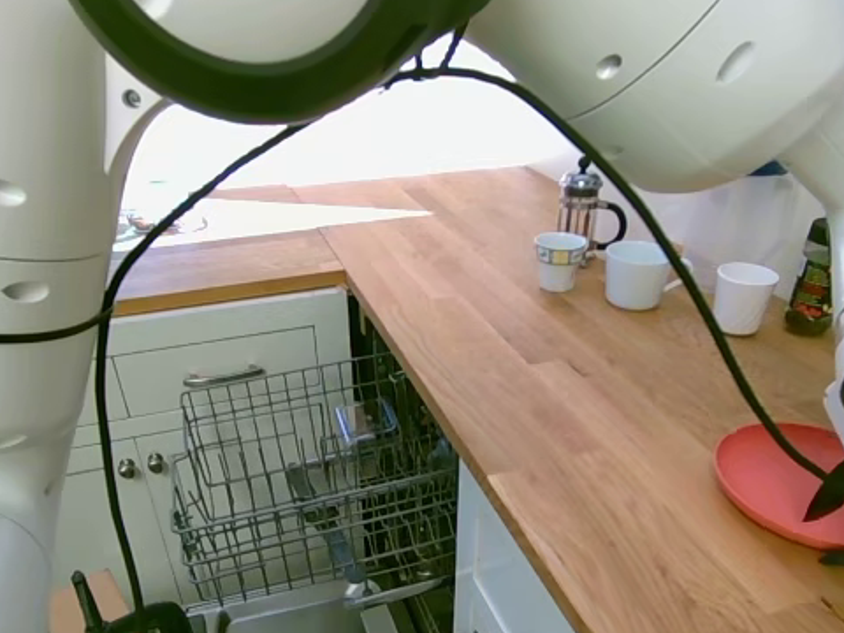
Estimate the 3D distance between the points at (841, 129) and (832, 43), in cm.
14.3
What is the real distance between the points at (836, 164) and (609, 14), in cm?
22.6
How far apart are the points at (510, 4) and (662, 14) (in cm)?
5.0
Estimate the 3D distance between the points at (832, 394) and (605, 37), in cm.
43.6
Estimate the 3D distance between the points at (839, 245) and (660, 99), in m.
0.244
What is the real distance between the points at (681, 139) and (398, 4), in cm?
13.2
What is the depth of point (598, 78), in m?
0.243
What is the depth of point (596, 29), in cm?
22.8
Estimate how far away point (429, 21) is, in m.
0.183
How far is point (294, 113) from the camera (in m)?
0.181
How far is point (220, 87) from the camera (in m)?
0.169
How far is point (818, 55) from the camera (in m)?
0.234
